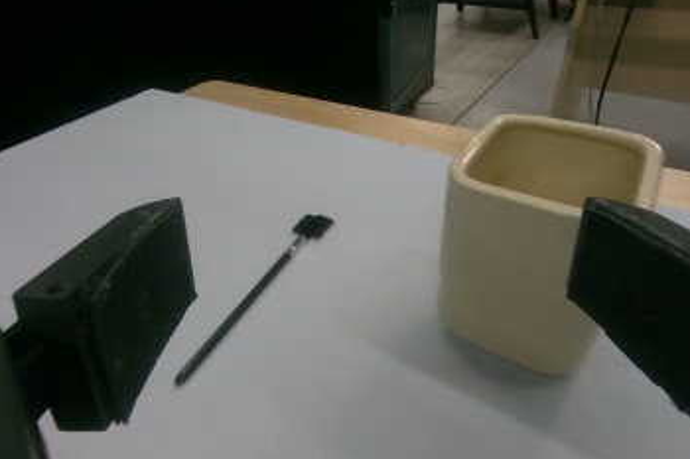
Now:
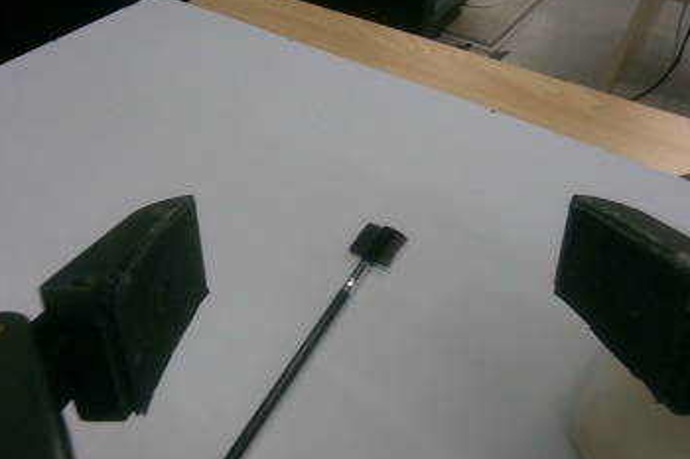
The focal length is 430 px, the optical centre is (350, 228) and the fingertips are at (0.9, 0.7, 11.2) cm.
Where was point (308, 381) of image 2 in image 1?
[258, 308]
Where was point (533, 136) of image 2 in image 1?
[429, 157]
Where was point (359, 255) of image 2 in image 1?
[298, 232]
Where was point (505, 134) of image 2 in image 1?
[409, 157]
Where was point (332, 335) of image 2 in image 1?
[278, 281]
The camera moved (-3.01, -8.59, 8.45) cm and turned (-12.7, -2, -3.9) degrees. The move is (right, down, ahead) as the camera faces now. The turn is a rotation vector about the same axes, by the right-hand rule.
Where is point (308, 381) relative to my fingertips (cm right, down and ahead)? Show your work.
In image 1: (258, 308)
Lens distortion: small
Corrected for the turn = (258, 308) rotated by (12.7, 2, 3.9) degrees = (273, 206)
Shift in y = 206 - 381 = -175 px
Pixels from centre = 206 - 228 = -22 px
Depth = (focal length * move down - pixels from centre * move ahead) / shift = (430 * (-8.59) - (-22) * 8.45) / (-175) = (-3693.7 - (-185.9)) / (-175) = -3507.8 / (-175) = 20.0 cm
Right of the camera = (x - centre x) * depth / focal length = (308 - 350) * 20.0 / 430 = -2.0 cm
Down from the camera = (y - centre y) * depth / focal length = (381 - 228) * 20.0 / 430 = 7.1 cm
Offset = (right, down, depth) - fingertips = (-2.0, 7.1, 20.0) - (0.9, 0.7, 11.2) = (-2.9, 6.4, 8.8) cm
Between the fingers? no
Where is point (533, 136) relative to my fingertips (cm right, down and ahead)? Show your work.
In image 1: (429, 157)
Lens distortion: small
Corrected for the turn = (429, 157) rotated by (12.7, 2, 3.9) degrees = (459, 59)
Shift in y = 59 - 136 = -77 px
Pixels from centre = 59 - 228 = -169 px
Depth = (focal length * move down - pixels from centre * move ahead) / shift = (430 * (-8.59) - (-169) * 8.45) / (-77) = (-3693.7 - (-1428.05)) / (-77) = -2265.65 / (-77) = 29.4 cm
Right of the camera = (x - centre x) * depth / focal length = (533 - 350) * 29.4 / 430 = 12.5 cm
Down from the camera = (y - centre y) * depth / focal length = (136 - 228) * 29.4 / 430 = -6.3 cm
Offset = (right, down, depth) - fingertips = (12.5, -6.3, 29.4) - (0.9, 0.7, 11.2) = (11.6, -7.0, 18.2) cm
Between the fingers? no
